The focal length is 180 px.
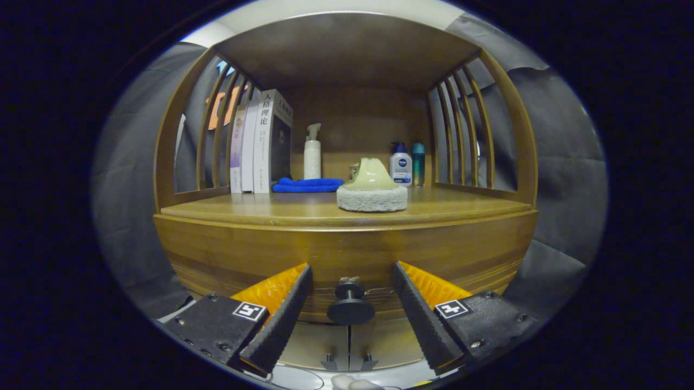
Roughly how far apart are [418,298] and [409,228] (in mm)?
66

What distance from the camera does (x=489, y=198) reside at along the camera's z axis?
22.1 cm

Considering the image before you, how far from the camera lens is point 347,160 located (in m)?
0.47

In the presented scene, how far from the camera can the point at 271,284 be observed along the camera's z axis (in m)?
0.10

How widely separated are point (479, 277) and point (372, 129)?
47.3 cm

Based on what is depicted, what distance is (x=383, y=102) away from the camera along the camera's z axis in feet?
1.49

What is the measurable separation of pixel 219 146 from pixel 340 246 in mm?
349

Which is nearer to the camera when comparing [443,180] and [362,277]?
[362,277]

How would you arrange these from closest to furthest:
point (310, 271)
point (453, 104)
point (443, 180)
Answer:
point (310, 271)
point (453, 104)
point (443, 180)

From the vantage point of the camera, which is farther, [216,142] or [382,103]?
[382,103]

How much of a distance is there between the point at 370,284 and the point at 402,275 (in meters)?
0.04

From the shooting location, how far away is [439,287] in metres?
0.09

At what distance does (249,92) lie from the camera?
0.33 metres

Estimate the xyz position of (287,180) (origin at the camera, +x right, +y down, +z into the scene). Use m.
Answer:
(-0.136, -0.042, 0.348)

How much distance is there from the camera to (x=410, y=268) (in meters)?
0.13

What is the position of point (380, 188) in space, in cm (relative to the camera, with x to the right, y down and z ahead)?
(2.6, -1.0, 15.8)

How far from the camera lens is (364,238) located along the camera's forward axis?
0.13 metres

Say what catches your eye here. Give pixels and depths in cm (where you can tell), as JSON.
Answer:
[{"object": "wooden drawer", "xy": [271, 249], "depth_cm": 13.2}, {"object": "slatted side rail", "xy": [211, 135]}, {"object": "pale round scrubber", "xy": [372, 186], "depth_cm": 15.9}, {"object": "folded blue cloth", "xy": [307, 185], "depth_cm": 34.1}]
